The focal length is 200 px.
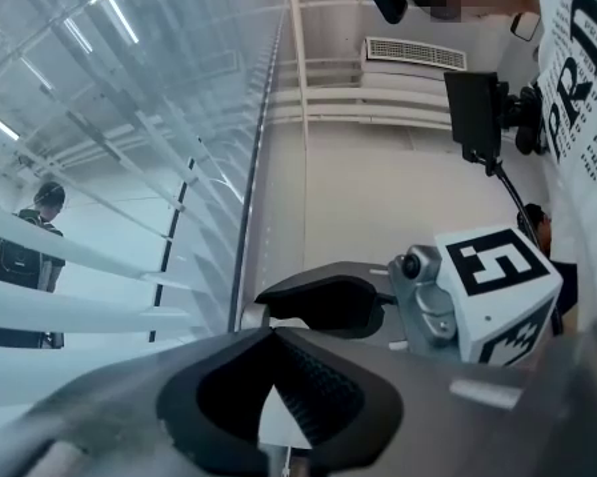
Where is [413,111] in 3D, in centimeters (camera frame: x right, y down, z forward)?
(104.3, -107.1, 147.8)

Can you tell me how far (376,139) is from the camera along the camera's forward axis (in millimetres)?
1826

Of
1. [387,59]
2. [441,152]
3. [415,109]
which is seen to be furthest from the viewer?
[441,152]

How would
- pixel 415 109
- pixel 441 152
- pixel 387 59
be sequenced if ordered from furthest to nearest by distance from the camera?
1. pixel 441 152
2. pixel 415 109
3. pixel 387 59

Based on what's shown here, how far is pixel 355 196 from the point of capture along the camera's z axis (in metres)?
1.61

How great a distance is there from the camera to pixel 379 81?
1.31 metres

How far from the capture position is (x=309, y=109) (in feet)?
4.75

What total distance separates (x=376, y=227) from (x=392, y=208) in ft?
0.76

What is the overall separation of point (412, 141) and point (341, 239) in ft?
4.43

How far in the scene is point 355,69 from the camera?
146.4 centimetres

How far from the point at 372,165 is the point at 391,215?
1.598 ft

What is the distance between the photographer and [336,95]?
1.32 metres

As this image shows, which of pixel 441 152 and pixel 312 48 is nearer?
pixel 312 48

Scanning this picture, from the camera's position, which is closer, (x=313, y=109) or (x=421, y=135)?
(x=313, y=109)

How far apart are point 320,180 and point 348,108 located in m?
0.64

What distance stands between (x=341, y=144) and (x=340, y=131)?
0.612 ft

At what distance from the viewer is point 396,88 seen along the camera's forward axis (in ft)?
4.41

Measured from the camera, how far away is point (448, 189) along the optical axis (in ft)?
5.45

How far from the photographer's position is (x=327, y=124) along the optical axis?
187.1 cm

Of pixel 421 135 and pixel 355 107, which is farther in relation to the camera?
pixel 421 135

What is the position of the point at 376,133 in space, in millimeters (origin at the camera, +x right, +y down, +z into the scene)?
(815, -1033, 1852)

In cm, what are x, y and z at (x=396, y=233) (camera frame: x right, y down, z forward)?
(75.4, -2.8, 151.1)

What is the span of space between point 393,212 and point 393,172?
0.41m
